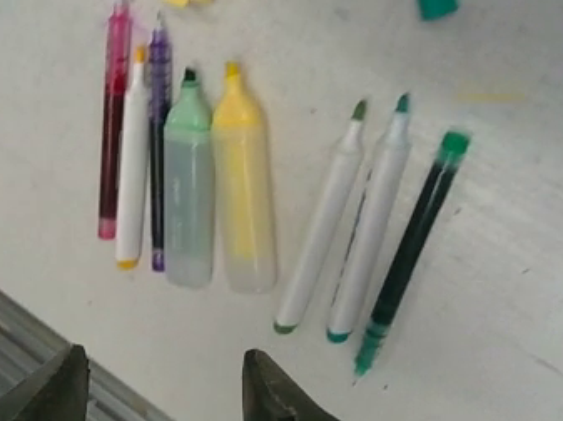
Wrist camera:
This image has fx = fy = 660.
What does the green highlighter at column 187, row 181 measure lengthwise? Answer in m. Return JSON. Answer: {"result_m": 0.103}
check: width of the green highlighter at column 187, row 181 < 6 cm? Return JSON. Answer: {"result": true}
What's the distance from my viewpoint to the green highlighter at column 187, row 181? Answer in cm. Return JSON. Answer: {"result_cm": 29.8}
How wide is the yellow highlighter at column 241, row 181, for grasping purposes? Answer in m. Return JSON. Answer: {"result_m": 0.023}
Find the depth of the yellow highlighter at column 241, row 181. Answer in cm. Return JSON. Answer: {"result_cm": 28.5}
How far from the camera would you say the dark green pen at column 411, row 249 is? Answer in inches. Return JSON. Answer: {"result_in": 10.5}
